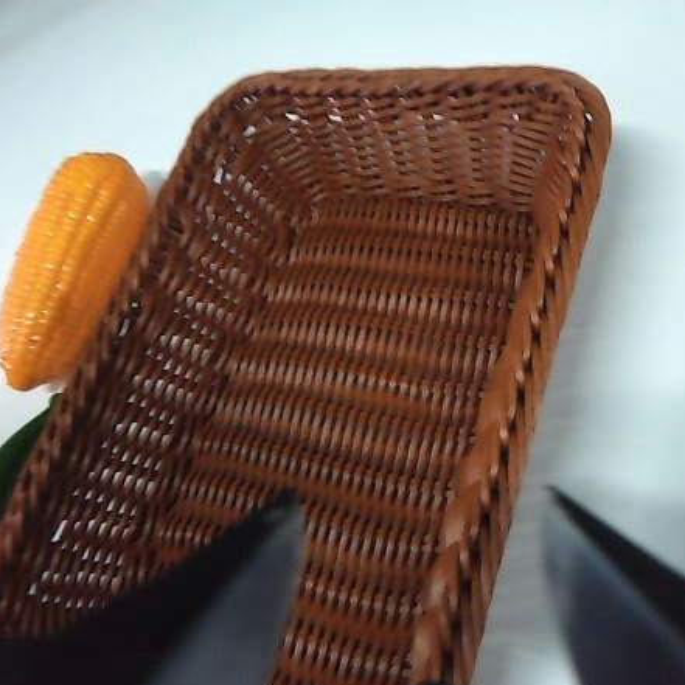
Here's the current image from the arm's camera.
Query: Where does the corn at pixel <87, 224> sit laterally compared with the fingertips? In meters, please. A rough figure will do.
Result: left 0.17m
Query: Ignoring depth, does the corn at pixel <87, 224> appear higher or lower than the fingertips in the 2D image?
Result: higher
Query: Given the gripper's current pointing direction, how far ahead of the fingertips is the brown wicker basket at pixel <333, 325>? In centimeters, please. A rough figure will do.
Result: 20cm
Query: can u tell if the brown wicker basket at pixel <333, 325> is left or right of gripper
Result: left
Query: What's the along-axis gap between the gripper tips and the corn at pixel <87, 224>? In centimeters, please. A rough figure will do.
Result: 25cm
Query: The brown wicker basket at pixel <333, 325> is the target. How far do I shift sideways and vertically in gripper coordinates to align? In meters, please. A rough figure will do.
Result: left 0.04m; down 0.03m
